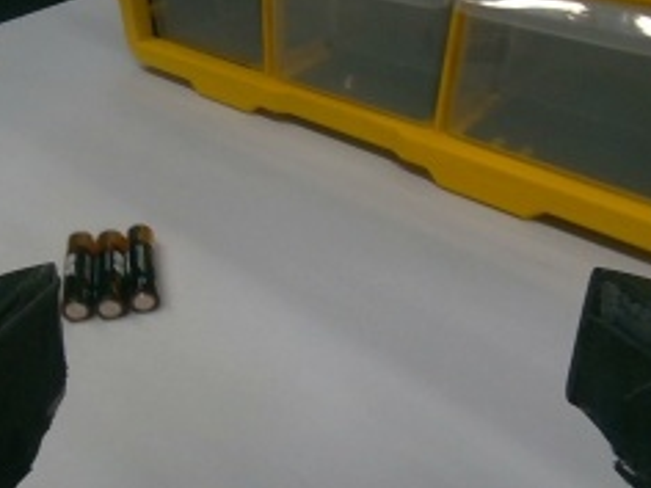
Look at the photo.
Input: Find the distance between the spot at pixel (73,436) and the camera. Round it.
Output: About 21 cm.
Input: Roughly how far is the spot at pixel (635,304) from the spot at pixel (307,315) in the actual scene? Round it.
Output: Close to 19 cm.
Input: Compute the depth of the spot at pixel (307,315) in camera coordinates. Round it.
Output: Maybe 27 cm.
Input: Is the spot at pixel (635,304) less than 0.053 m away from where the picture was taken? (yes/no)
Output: no
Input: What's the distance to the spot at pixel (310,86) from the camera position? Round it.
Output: The spot at pixel (310,86) sits about 38 cm away.
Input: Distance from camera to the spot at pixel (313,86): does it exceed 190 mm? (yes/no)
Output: yes
